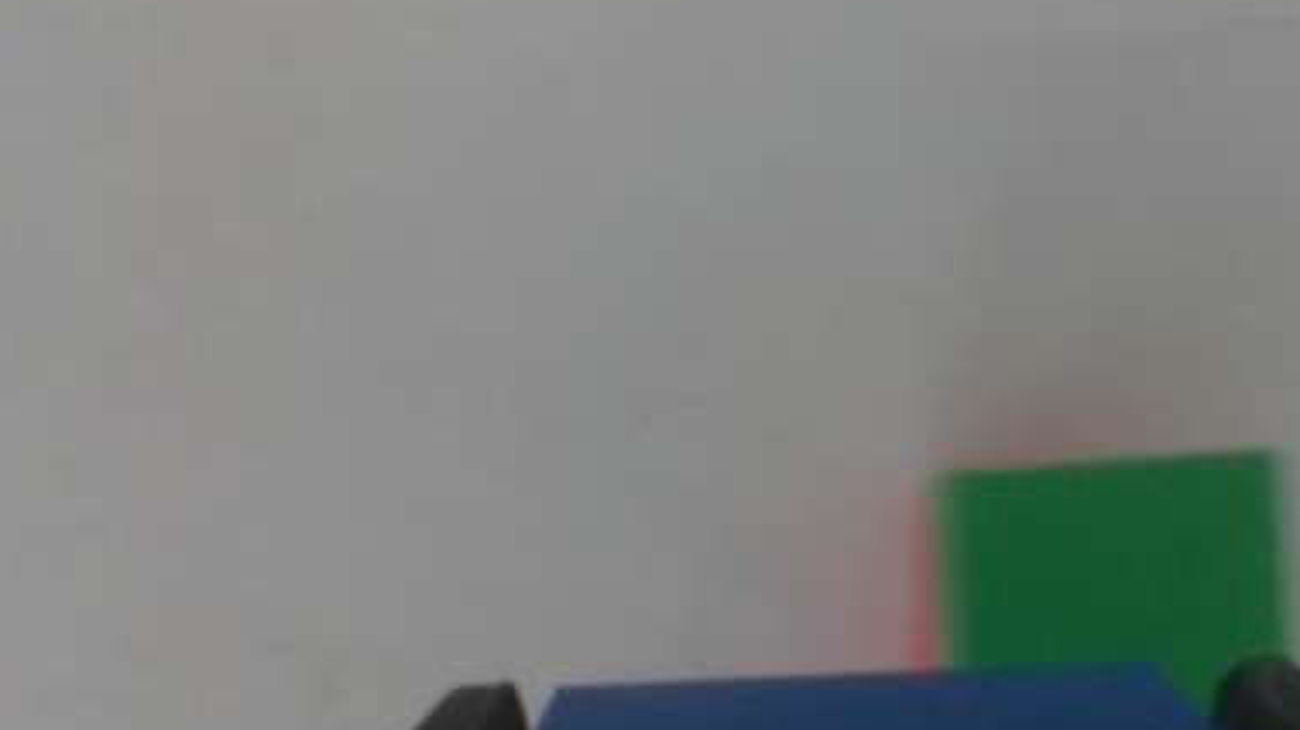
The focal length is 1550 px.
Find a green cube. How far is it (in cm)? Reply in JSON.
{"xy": [1106, 553], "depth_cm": 22.7}
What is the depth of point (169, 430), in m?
0.32
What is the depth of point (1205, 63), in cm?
33.6
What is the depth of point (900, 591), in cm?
32.3
